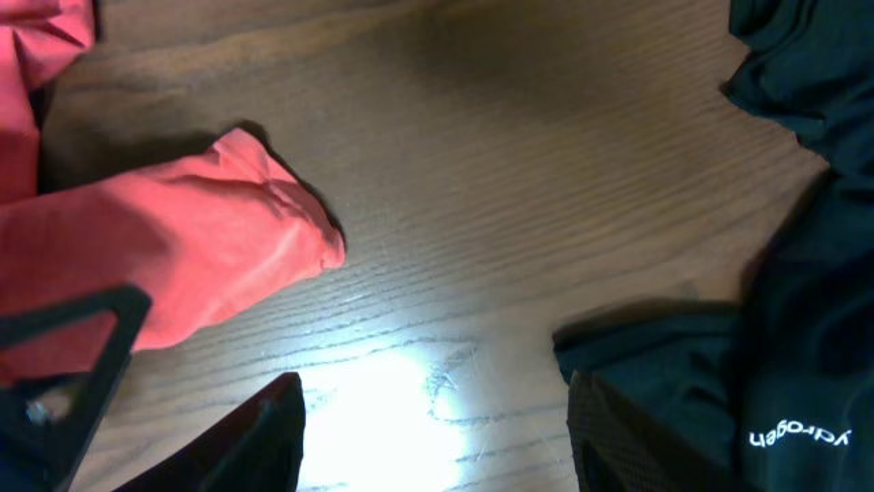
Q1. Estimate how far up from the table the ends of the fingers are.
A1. I'd estimate 15.8 cm.

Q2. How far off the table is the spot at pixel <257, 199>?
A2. Its height is 1.5 cm.

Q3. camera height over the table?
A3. The camera is at 24.7 cm.

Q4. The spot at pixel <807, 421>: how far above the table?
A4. Its height is 3.3 cm.

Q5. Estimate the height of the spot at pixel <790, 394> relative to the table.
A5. Its height is 3.5 cm.

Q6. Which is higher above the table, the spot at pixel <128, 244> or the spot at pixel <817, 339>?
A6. It's the spot at pixel <817, 339>.

